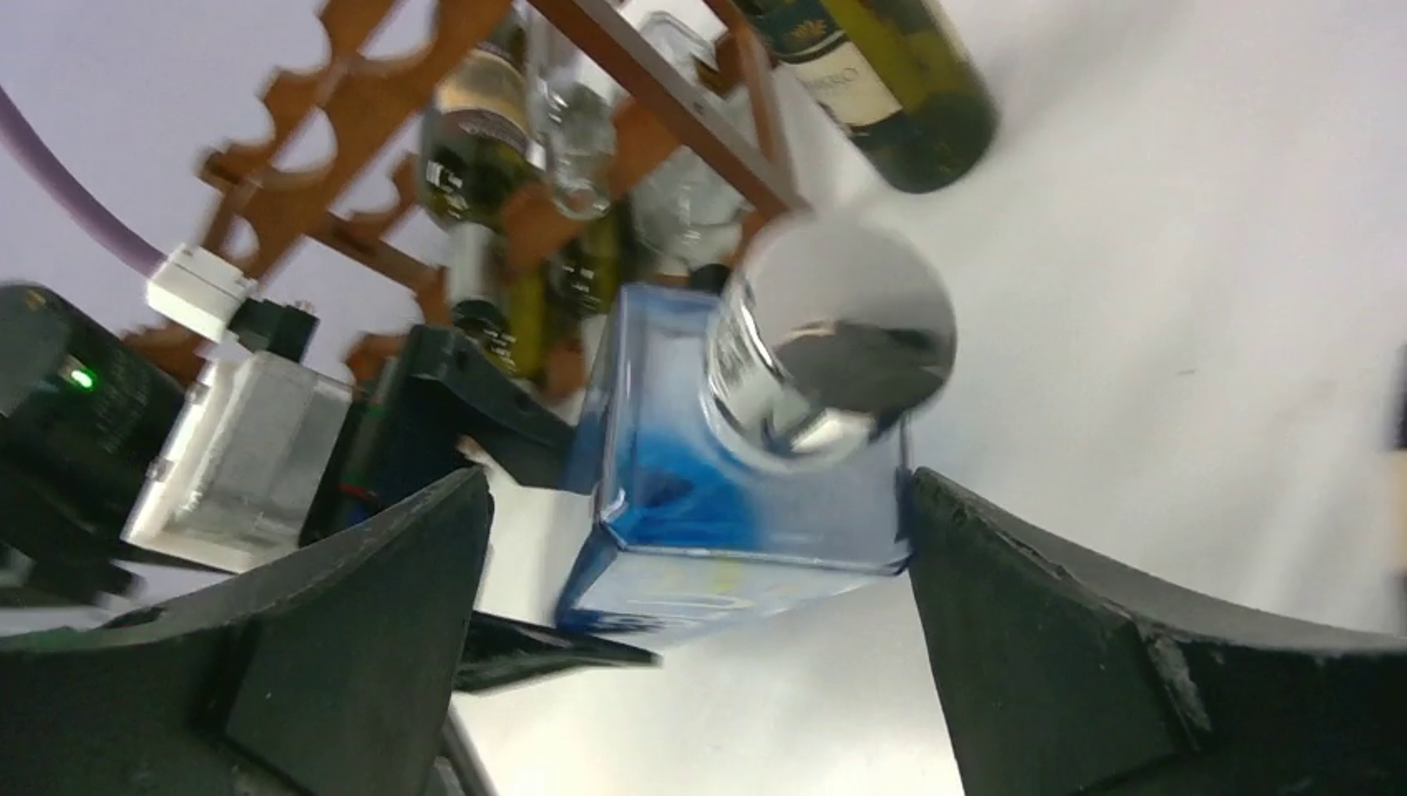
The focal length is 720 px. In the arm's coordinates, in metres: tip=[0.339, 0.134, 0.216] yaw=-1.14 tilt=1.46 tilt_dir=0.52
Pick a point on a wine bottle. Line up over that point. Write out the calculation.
Wine bottle: pixel (876, 57)
Going straight down, the gripper lands at: (1013, 650)
Offset right in the image ≈ 0.025 m, after correcting for the viewing angle (in raw pixels, the point is left of the landing spot)
Offset up in the image ≈ 0.249 m
Image right, in the arm's axes = (cos(yaw), sin(yaw)) = (cos(-1.14), sin(-1.14)) = (0.418, -0.909)
Image up, in the arm's axes = (-sin(yaw), cos(yaw)) = (0.909, 0.418)
Move = offset right * image right + offset up * image up = 0.025 * (0.418, -0.909) + 0.249 * (0.909, 0.418) = (0.237, 0.081) m
Target = tip + move = (0.339, 0.134) + (0.237, 0.081) = (0.576, 0.215) m
Length of the move = sqrt(0.237^2 + 0.081^2) = 0.250 m
Lined up to begin with (within 0.02 m)? 0.250 >= 0.02, so no
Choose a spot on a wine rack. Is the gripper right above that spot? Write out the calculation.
Wine rack: pixel (369, 92)
Going straight down, the gripper lands at: (1013, 650)
Offset right in the image ≈ -0.177 m
Offset up in the image ≈ 0.247 m
Image right, in the arm's axes = (cos(yaw), sin(yaw)) = (cos(-1.14), sin(-1.14)) = (0.418, -0.909)
Image up, in the arm's axes = (-sin(yaw), cos(yaw)) = (0.909, 0.418)
Move = offset right * image right + offset up * image up = -0.177 * (0.418, -0.909) + 0.247 * (0.909, 0.418) = (0.151, 0.264) m
Target = tip + move = (0.339, 0.134) + (0.151, 0.264) = (0.490, 0.398) m
Length of the move = sqrt(0.151^2 + 0.264^2) = 0.304 m
Lined up (within 0.02 m)? 0.304 >= 0.02, so no
